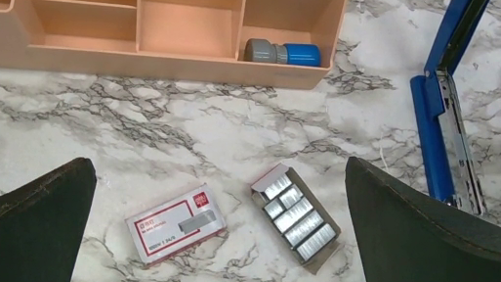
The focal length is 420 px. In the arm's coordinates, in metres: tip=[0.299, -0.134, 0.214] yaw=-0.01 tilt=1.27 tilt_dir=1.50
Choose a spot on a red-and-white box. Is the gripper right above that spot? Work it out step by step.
Red-and-white box: pixel (185, 220)
Where the gripper would land: (180, 232)
Offset right in the image ~ 0.003 m
Offset up in the image ~ 0.008 m
Image right, in the arm's axes = (cos(yaw), sin(yaw)) = (cos(-0.01), sin(-0.01)) = (1.000, -0.010)
Image up, in the arm's axes = (-sin(yaw), cos(yaw)) = (0.010, 1.000)
Move = offset right * image right + offset up * image up = 0.003 * (1.000, -0.010) + 0.008 * (0.010, 1.000) = (0.003, 0.008) m
New position = tip + move = (0.299, -0.134) + (0.003, 0.008) = (0.302, -0.126) m
Distance to move = sqrt(0.003**2 + 0.008**2) = 0.009 m
Lined up (within 0.02 m)? 0.009 < 0.02, so yes
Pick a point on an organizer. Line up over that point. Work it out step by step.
Organizer: pixel (136, 24)
Where the gripper would land: (180, 232)
Offset right in the image ~ -0.046 m
Offset up in the image ~ 0.161 m
Image right, in the arm's axes = (cos(yaw), sin(yaw)) = (cos(-0.01), sin(-0.01)) = (1.000, -0.010)
Image up, in the arm's axes = (-sin(yaw), cos(yaw)) = (0.010, 1.000)
Move = offset right * image right + offset up * image up = -0.046 * (1.000, -0.010) + 0.161 * (0.010, 1.000) = (-0.044, 0.161) m
New position = tip + move = (0.299, -0.134) + (-0.044, 0.161) = (0.255, 0.027) m
Distance to move = sqrt((-0.044)**2 + 0.161**2) = 0.167 m
Lined up to begin with (within 0.02 m)? 0.167 >= 0.02, so no
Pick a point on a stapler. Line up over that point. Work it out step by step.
Stapler: pixel (455, 187)
Where the gripper would land: (180, 232)
Offset right in the image ~ 0.238 m
Offset up in the image ~ 0.040 m
Image right, in the arm's axes = (cos(yaw), sin(yaw)) = (cos(-0.01), sin(-0.01)) = (1.000, -0.010)
Image up, in the arm's axes = (-sin(yaw), cos(yaw)) = (0.010, 1.000)
Move = offset right * image right + offset up * image up = 0.238 * (1.000, -0.010) + 0.040 * (0.010, 1.000) = (0.238, 0.038) m
New position = tip + move = (0.299, -0.134) + (0.238, 0.038) = (0.537, -0.096) m
Distance to move = sqrt(0.238**2 + 0.038**2) = 0.241 m
Lined up to begin with (within 0.02 m)? 0.241 >= 0.02, so no
